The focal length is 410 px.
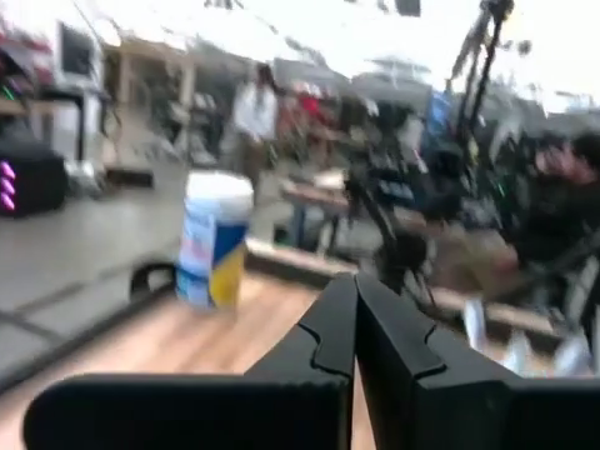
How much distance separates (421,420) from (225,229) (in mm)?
604

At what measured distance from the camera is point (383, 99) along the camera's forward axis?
410.1 centimetres

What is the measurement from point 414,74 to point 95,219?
127.35 inches

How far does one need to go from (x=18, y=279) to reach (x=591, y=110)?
4458 millimetres

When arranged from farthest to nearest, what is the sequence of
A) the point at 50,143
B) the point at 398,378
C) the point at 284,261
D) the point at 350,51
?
the point at 350,51
the point at 50,143
the point at 284,261
the point at 398,378

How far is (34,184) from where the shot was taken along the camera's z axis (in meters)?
3.266

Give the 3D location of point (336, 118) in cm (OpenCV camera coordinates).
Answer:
(39.4, -113.5, 429.3)

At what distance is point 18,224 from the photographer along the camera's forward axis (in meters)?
3.151

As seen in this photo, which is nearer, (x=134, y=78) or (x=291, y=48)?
(x=291, y=48)

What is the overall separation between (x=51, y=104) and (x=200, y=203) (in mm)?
3900

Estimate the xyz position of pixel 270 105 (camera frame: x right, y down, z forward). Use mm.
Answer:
(-312, -1282, 4370)

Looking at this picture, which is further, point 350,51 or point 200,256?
point 350,51

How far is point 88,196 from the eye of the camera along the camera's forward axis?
4043mm

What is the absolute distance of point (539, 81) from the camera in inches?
137.04

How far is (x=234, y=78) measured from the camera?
4628mm

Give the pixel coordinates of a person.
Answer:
(570, 201)

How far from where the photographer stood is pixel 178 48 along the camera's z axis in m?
4.754

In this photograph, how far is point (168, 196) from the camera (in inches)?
177.08
